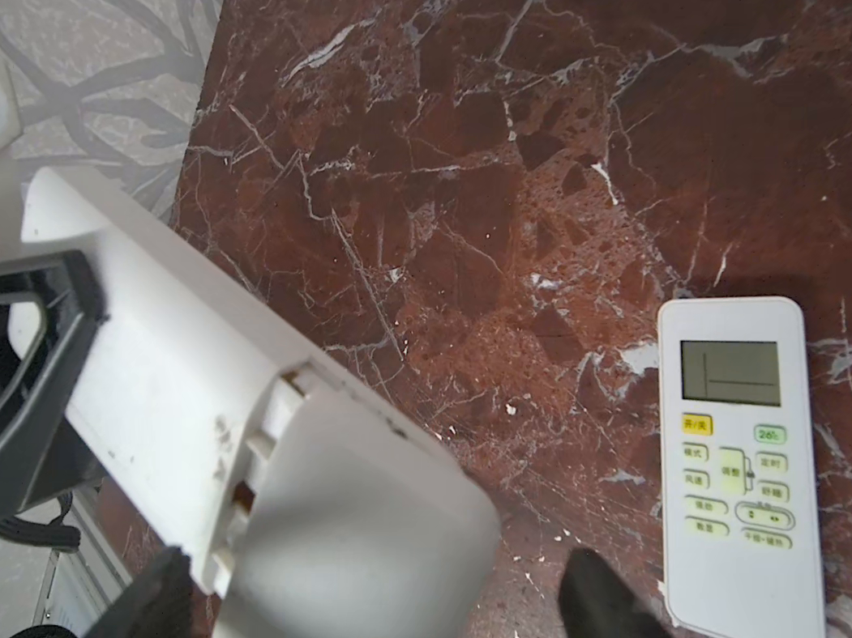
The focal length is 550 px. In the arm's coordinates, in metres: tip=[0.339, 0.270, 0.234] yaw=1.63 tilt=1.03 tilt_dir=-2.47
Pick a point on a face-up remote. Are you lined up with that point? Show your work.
Face-up remote: at (742, 537)
Spot straight below the gripper: (362, 573)
Gap right in the picture ~ 0.016 m
Gap up in the picture ~ -0.014 m (as if seen from straight overhead; perspective puts the point's pixel above the landing spot)
Picture right, in the arm's axes = (cos(yaw), sin(yaw)) = (cos(1.63), sin(1.63)) = (-0.059, 0.998)
Picture up, in the arm's axes = (-sin(yaw), cos(yaw)) = (-0.998, -0.059)
Move = gap right * picture right + gap up * picture up = 0.016 * (-0.059, 0.998) + (-0.014) * (-0.998, -0.059) = (0.013, 0.017) m
New position = tip + move = (0.339, 0.270) + (0.013, 0.017) = (0.352, 0.287) m
Length of the move = sqrt(0.013**2 + 0.017**2) = 0.021 m
Lined up (within 0.02 m)? 0.021 >= 0.02, so no
